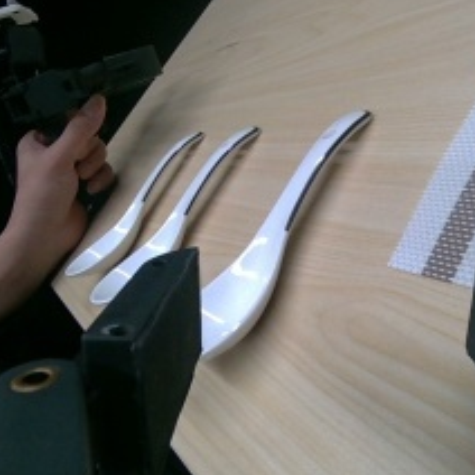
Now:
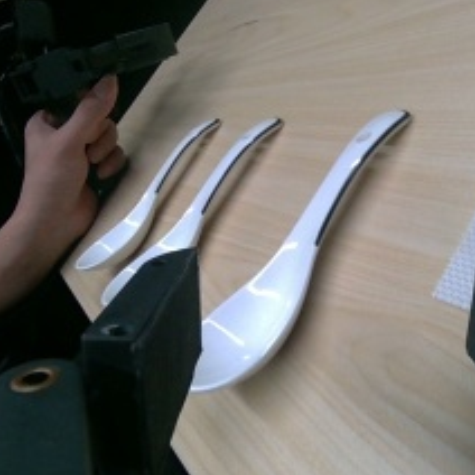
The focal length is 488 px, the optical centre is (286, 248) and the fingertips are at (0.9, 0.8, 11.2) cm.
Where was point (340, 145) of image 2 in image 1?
[308, 145]
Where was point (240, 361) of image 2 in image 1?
[218, 337]
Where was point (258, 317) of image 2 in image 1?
[236, 297]
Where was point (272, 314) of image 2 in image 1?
[248, 295]
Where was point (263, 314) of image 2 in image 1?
[240, 295]
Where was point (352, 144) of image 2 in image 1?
[318, 142]
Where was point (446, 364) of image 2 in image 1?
[399, 321]
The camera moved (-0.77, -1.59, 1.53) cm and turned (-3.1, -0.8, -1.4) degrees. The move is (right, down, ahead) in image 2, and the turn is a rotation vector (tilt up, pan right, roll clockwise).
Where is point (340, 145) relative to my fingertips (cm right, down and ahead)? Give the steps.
In image 1: (308, 145)
Lens distortion: small
Corrected for the turn = (308, 145) rotated by (3.1, 0.8, 1.4) degrees = (318, 118)
Disparity in y = 118 - 145 = -27 px
Pixels from centre = 118 - 248 = -130 px
Depth = (focal length × move down - pixels from centre × move ahead) / disparity = (488 × (-1.59) - (-130) × 1.53) / (-27) = (-775.92 - (-198.9)) / (-27) = -577.02 / (-27) = 21.4 cm
Right of the camera = (x - centre x) × depth / focal length = (340 - 286) × 21.4 / 488 = 2.4 cm
Down from the camera = (y - centre y) × depth / focal length = (145 - 248) × 21.4 / 488 = -4.5 cm
Offset = (right, down, depth) - fingertips = (2.4, -4.5, 21.4) - (0.9, 0.8, 11.2) = (1.5, -5.3, 10.2) cm
Between the fingers? no
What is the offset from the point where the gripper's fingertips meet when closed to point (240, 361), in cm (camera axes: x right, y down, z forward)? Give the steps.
In image 1: (218, 337)
Lens distortion: small
Corrected for the turn = (218, 337) rotated by (3.1, 0.8, 1.4) degrees = (224, 308)
Disparity in y = 308 - 361 = -53 px
Pixels from centre = 308 - 248 = 60 px
Depth = (focal length × move down - pixels from centre × move ahead) / disparity = (488 × (-1.59) - 60 × 1.53) / (-53) = (-775.92 - 91.8) / (-53) = -867.72 / (-53) = 16.4 cm
Right of the camera = (x - centre x) × depth / focal length = (240 - 286) × 16.4 / 488 = -1.5 cm
Down from the camera = (y - centre y) × depth / focal length = (361 - 248) × 16.4 / 488 = 3.8 cm
Offset = (right, down, depth) - fingertips = (-1.5, 3.8, 16.4) - (0.9, 0.8, 11.2) = (-2.4, 3.0, 5.2) cm
Between the fingers? no
